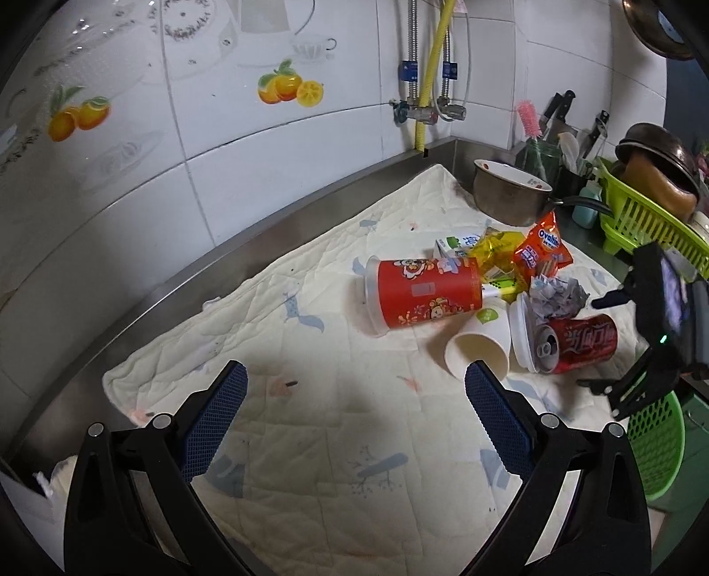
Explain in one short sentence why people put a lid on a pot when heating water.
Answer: A lid traps heat and steam, so the water boils faster.
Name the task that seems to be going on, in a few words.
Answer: Clearing up trash
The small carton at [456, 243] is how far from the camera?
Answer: 38.0 centimeters.
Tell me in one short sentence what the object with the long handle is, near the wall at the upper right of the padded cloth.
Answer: It is a metal cooking pot.
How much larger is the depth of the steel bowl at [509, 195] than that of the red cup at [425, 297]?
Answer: 19.5 centimeters.
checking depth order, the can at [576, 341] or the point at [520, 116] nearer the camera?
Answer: The can at [576, 341].
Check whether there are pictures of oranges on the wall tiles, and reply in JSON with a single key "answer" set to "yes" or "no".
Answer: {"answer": "yes"}
